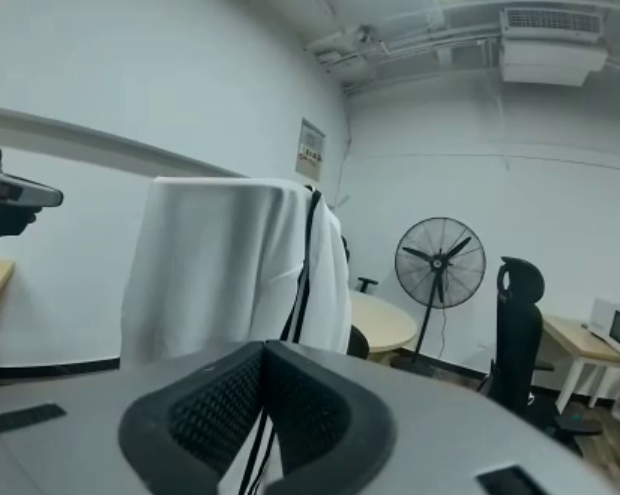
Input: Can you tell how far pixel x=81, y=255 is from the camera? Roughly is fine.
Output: About 89 centimeters from the camera.
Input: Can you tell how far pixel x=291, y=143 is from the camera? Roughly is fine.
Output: About 198 centimeters from the camera.
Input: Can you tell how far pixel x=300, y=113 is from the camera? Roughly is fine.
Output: About 201 centimeters from the camera.
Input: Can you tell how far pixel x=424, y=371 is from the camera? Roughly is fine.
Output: About 203 centimeters from the camera.
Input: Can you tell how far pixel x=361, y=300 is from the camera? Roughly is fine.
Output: About 152 centimeters from the camera.
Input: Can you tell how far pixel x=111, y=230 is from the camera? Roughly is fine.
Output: About 102 centimeters from the camera.
